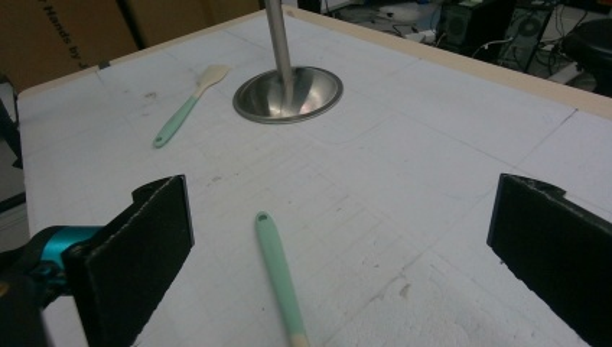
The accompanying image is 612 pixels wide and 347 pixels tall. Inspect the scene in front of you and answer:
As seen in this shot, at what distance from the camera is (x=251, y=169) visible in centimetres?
31.5

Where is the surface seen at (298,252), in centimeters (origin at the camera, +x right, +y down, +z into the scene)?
(-0.6, 6.1, 23.9)

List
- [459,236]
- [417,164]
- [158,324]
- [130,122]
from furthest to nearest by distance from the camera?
[130,122]
[417,164]
[459,236]
[158,324]

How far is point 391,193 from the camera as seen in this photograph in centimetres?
27.3

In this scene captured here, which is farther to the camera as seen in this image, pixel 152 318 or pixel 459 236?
pixel 459 236

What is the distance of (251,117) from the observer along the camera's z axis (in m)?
0.381

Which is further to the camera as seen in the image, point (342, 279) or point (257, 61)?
point (257, 61)

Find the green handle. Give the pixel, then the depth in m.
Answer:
(279, 278), 0.220 m

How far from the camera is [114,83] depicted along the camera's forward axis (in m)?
0.510

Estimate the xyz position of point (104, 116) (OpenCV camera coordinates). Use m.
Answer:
(-0.278, -0.078, 0.430)

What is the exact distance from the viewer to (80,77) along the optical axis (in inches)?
21.97

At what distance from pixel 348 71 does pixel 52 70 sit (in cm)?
175.1

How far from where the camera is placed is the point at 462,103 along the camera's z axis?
0.361 metres

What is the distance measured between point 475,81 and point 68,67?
1.891m

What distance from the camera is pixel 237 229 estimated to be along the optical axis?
0.859 ft

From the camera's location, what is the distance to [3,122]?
0.388 m

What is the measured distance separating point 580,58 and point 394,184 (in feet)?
3.185

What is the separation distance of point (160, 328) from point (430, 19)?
2.587 metres
